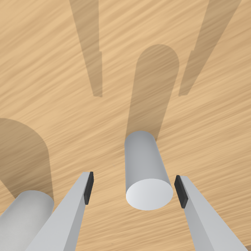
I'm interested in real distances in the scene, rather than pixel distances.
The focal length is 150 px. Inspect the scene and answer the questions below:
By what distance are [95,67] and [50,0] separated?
5.4 cm

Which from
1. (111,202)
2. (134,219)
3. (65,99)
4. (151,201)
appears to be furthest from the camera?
(134,219)

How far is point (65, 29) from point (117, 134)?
10.6 cm

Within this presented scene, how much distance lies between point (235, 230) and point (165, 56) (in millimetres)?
316

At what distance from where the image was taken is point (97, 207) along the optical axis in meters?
0.225

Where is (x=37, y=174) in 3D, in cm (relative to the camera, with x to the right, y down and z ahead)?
(-11.2, 6.2, 19.2)

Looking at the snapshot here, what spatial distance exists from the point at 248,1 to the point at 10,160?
276mm

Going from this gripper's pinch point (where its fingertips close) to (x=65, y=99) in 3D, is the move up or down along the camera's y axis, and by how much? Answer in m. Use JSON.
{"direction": "up", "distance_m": 0.069}

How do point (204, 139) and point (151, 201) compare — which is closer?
point (151, 201)

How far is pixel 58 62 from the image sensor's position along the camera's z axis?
0.131 meters

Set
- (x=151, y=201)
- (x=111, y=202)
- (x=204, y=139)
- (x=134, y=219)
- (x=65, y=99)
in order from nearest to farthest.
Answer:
(x=151, y=201)
(x=65, y=99)
(x=204, y=139)
(x=111, y=202)
(x=134, y=219)

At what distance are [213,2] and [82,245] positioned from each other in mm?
376

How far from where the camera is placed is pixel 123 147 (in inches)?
6.89

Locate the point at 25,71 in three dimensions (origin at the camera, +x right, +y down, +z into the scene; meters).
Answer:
(-0.089, -0.048, 0.135)

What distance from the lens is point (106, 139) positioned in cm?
17.0

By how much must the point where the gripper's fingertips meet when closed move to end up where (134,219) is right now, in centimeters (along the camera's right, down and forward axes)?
(0.6, 10.6, 11.4)

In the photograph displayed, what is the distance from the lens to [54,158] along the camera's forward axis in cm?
18.0

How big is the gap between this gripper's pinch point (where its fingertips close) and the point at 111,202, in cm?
11.8

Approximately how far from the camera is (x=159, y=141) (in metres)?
0.173

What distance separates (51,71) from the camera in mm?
135

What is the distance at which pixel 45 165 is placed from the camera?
7.29 inches

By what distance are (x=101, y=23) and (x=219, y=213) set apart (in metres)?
0.299

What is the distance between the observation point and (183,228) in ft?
0.842

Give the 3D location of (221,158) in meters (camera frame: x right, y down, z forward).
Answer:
(0.117, 0.040, 0.186)

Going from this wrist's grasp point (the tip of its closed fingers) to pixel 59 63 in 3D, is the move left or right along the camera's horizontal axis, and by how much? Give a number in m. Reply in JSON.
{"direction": "left", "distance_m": 0.065}
